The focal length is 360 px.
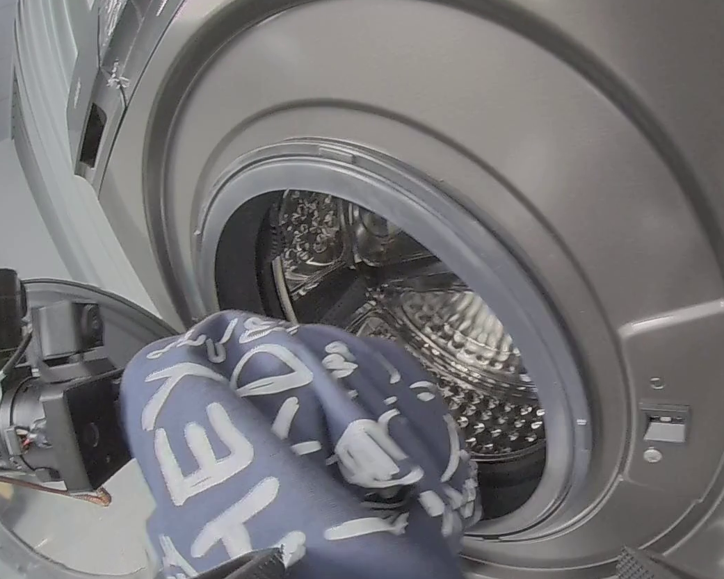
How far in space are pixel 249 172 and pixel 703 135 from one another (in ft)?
0.637

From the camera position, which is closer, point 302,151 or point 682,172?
point 682,172

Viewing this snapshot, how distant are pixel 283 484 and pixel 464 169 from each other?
121mm

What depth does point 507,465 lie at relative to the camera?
27.7cm

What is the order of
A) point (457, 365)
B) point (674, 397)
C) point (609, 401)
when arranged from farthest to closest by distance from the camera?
point (457, 365)
point (609, 401)
point (674, 397)

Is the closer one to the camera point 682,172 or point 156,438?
point 682,172

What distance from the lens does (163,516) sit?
10.3cm

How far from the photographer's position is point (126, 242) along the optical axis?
0.385 metres

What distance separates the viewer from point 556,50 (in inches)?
3.37

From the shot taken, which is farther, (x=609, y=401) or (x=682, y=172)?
(x=609, y=401)

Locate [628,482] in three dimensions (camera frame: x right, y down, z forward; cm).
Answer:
(12.8, 9.1, 12.7)

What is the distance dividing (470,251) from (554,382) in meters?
0.065

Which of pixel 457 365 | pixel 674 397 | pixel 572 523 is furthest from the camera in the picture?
pixel 457 365

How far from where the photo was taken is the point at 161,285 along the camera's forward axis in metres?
0.372

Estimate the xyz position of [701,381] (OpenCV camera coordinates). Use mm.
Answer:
(119, 27, 90)

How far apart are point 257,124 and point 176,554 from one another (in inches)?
7.50

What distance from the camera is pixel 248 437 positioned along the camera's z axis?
11.0 centimetres

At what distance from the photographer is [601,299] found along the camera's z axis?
11.1cm

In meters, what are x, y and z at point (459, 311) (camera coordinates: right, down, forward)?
(0.145, 0.030, 0.532)

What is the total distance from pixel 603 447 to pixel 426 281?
428 mm

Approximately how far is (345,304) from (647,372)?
1.556 ft

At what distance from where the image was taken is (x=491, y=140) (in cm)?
11.5

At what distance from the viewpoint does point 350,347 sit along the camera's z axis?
0.554 ft
